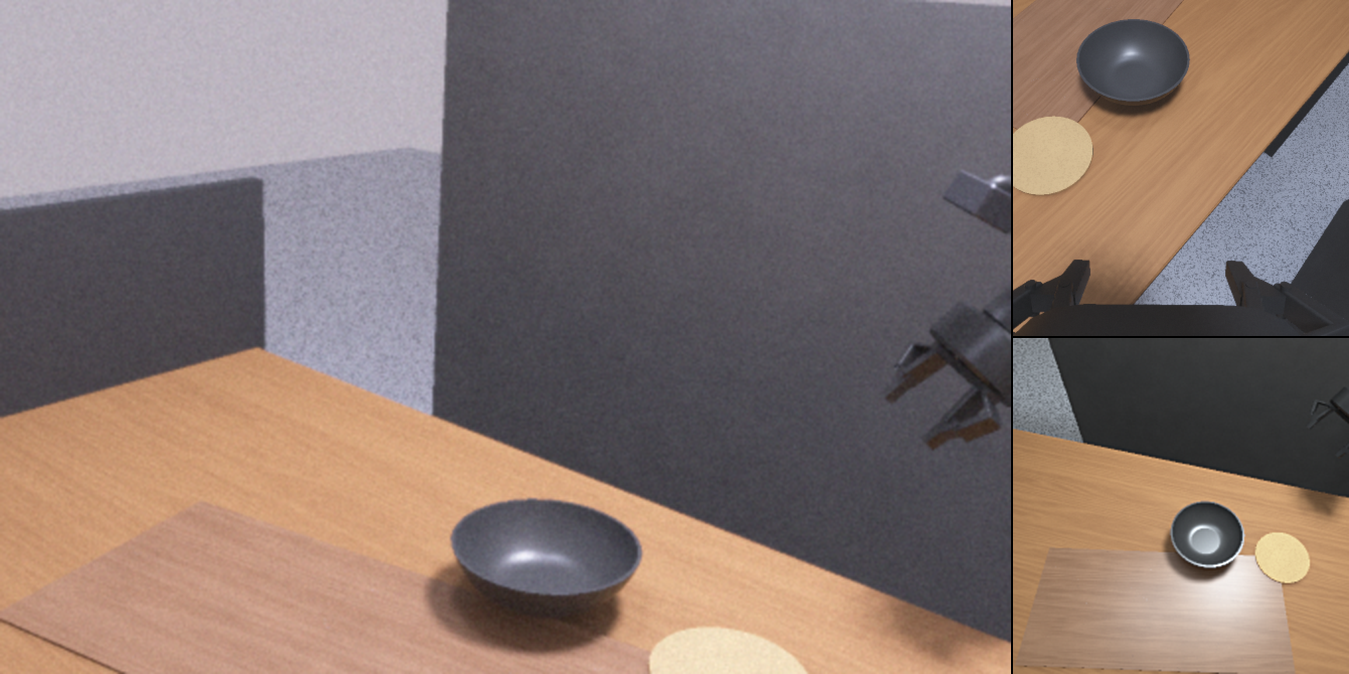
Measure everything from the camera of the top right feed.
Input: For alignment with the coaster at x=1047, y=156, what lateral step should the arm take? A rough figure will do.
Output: Left 13 centimeters.
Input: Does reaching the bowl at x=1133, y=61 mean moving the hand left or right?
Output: Left.
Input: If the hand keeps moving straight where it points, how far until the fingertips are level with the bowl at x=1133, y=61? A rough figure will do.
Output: About 29 centimeters.
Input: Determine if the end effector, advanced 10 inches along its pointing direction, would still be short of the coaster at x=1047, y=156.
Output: No.
